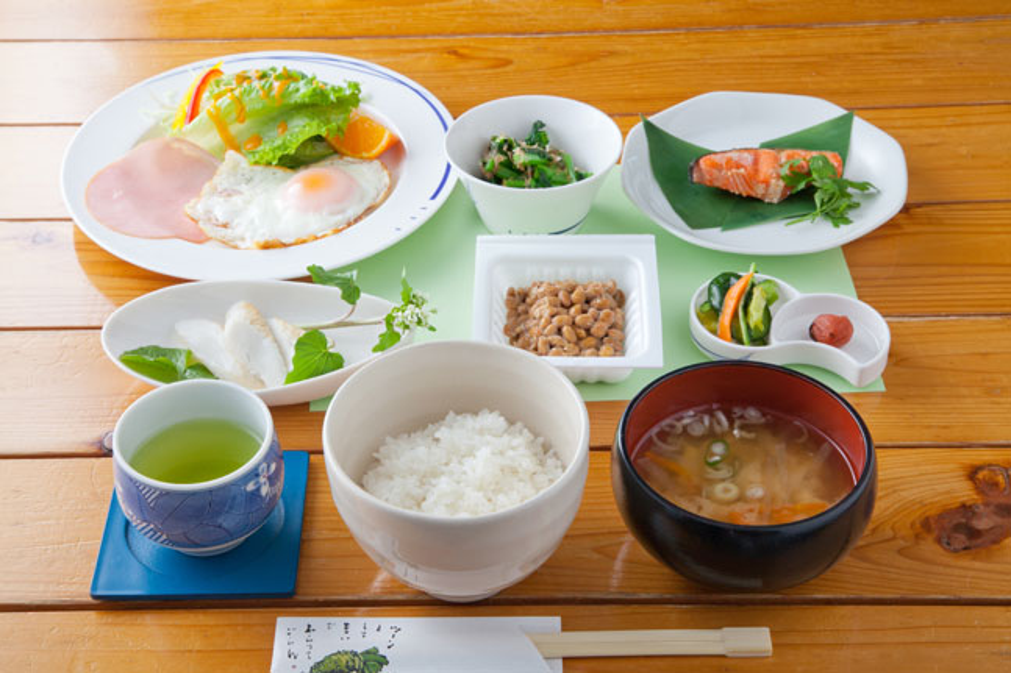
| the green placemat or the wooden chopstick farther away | the green placemat |
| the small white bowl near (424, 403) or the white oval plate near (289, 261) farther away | the white oval plate |
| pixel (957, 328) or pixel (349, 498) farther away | pixel (957, 328) |
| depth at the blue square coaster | 26.4 inches |
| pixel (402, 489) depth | 25.2 inches |
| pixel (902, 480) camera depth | 27.9 inches |
